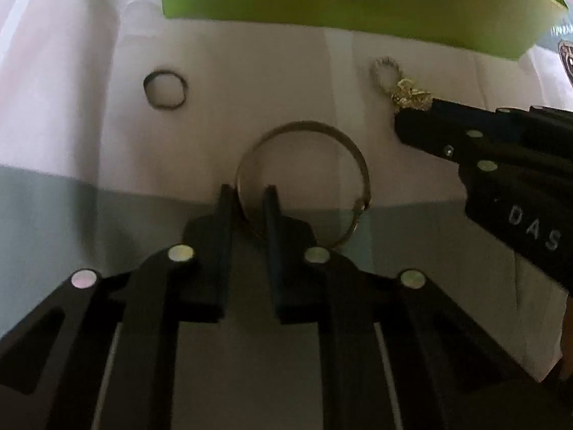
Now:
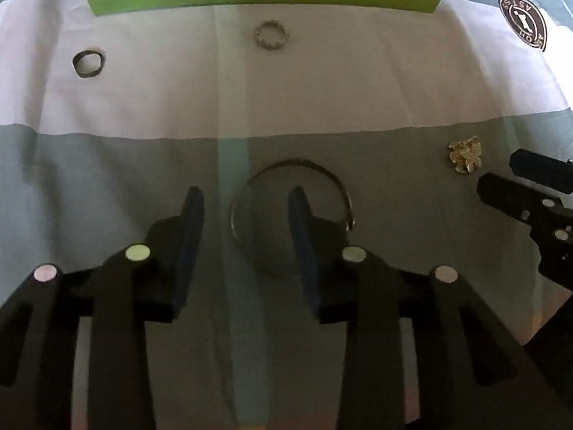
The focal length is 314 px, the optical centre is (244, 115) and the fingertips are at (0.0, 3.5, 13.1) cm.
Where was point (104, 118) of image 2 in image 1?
[193, 176]
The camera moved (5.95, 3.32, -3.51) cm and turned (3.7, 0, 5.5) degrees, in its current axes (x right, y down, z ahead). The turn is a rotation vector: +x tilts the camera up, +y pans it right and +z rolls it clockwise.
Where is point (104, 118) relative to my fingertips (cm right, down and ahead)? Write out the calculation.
Match in image 1: (193, 176)
Lens distortion: too large to triangulate
Depth ≈ 16.1 cm
Right of the camera ≈ -7.8 cm
Down from the camera ≈ 0.2 cm
From the fingertips = (right, down, depth) - fingertips = (-7.8, 0.2, 16.1) - (0.0, 3.5, 13.1) = (-7.8, -3.3, 3.0) cm
Between the fingers? no
